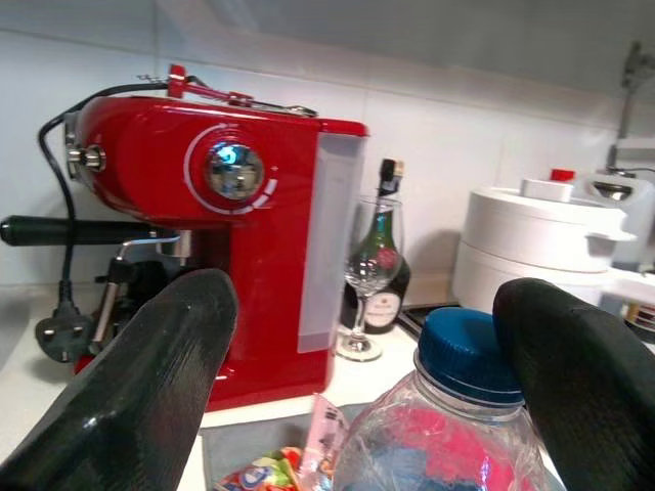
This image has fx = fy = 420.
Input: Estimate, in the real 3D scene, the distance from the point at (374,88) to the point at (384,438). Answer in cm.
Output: 56.2 cm
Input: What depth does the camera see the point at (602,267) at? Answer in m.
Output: 0.485 m
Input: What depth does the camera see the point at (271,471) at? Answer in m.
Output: 0.302 m
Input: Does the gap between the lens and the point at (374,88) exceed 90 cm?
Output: No
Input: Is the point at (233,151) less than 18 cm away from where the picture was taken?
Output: No
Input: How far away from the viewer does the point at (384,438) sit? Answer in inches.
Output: 4.4 in
